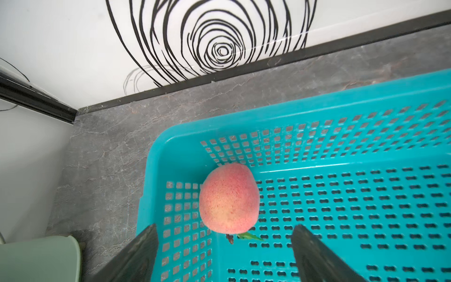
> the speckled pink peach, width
approximately 63 millimeters
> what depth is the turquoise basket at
approximately 187 millimeters
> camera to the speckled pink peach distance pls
approximately 153 millimeters
